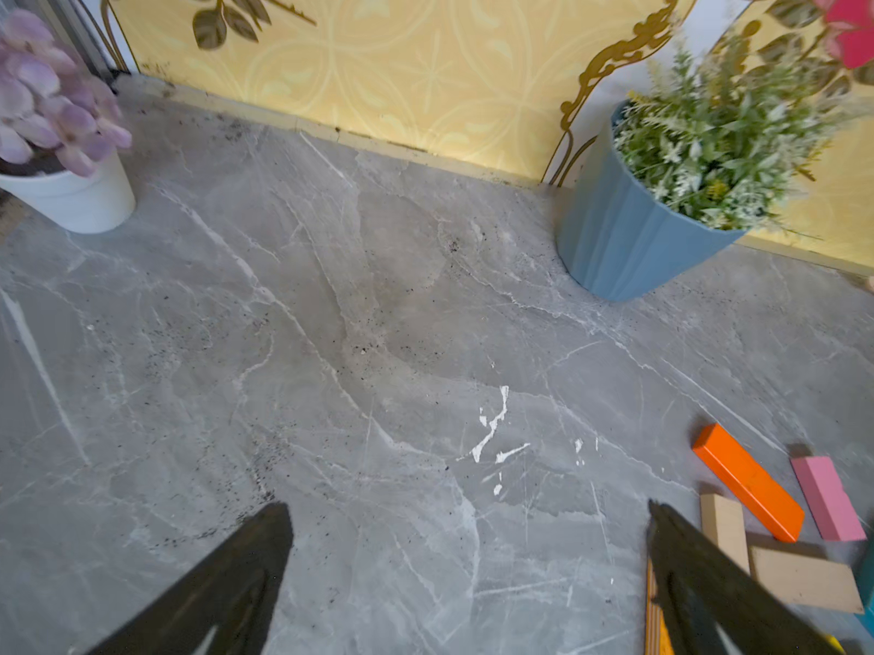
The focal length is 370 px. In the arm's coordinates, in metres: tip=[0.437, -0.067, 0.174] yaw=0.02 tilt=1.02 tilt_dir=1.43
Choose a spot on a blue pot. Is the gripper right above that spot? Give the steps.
Blue pot: at (628, 244)
Going straight down, the gripper lands at: (399, 536)
Error right in the image ≈ 0.153 m
Error up in the image ≈ 0.183 m
Image right, in the arm's axes = (cos(yaw), sin(yaw)) = (cos(0.02), sin(0.02)) = (1.000, 0.020)
Image up, in the arm's axes = (-sin(yaw), cos(yaw)) = (-0.020, 1.000)
Move = error right * image right + error up * image up = 0.153 * (1.000, 0.020) + 0.183 * (-0.020, 1.000) = (0.149, 0.186) m
Target = tip + move = (0.437, -0.067) + (0.149, 0.186) = (0.586, 0.119) m
Distance to move = sqrt(0.149^2 + 0.186^2) = 0.238 m
Lined up (within 0.02 m)? 0.238 >= 0.02, so no
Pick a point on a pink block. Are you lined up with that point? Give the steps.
Pink block: at (839, 526)
Going straight down, the gripper lands at: (399, 536)
Error right in the image ≈ 0.354 m
Error up in the image ≈ 0.006 m
Image right, in the arm's axes = (cos(yaw), sin(yaw)) = (cos(0.02), sin(0.02)) = (1.000, 0.020)
Image up, in the arm's axes = (-sin(yaw), cos(yaw)) = (-0.020, 1.000)
Move = error right * image right + error up * image up = 0.354 * (1.000, 0.020) + 0.006 * (-0.020, 1.000) = (0.354, 0.013) m
Target = tip + move = (0.437, -0.067) + (0.354, 0.013) = (0.791, -0.054) m
Distance to move = sqrt(0.354^2 + 0.013^2) = 0.354 m
Lined up (within 0.02 m)? 0.354 >= 0.02, so no
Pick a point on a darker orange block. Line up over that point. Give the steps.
Darker orange block: at (766, 499)
Going straight down, the gripper lands at: (399, 536)
Error right in the image ≈ 0.290 m
Error up in the image ≈ 0.023 m
Image right, in the arm's axes = (cos(yaw), sin(yaw)) = (cos(0.02), sin(0.02)) = (1.000, 0.020)
Image up, in the arm's axes = (-sin(yaw), cos(yaw)) = (-0.020, 1.000)
Move = error right * image right + error up * image up = 0.290 * (1.000, 0.020) + 0.023 * (-0.020, 1.000) = (0.290, 0.029) m
Target = tip + move = (0.437, -0.067) + (0.290, 0.029) = (0.727, -0.038) m
Distance to move = sqrt(0.290^2 + 0.029^2) = 0.291 m
Lined up before moving (within 0.02 m)? 0.291 >= 0.02, so no
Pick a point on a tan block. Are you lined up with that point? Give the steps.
Tan block: at (803, 581)
Going straight down, the gripper lands at: (399, 536)
Error right in the image ≈ 0.314 m
Error up in the image ≈ -0.029 m
Image right, in the arm's axes = (cos(yaw), sin(yaw)) = (cos(0.02), sin(0.02)) = (1.000, 0.020)
Image up, in the arm's axes = (-sin(yaw), cos(yaw)) = (-0.020, 1.000)
Move = error right * image right + error up * image up = 0.314 * (1.000, 0.020) + (-0.029) * (-0.020, 1.000) = (0.315, -0.023) m
Target = tip + move = (0.437, -0.067) + (0.315, -0.023) = (0.752, -0.090) m
Distance to move = sqrt(0.315^2 + (-0.023)^2) = 0.316 m
Lined up (within 0.02 m)? 0.316 >= 0.02, so no
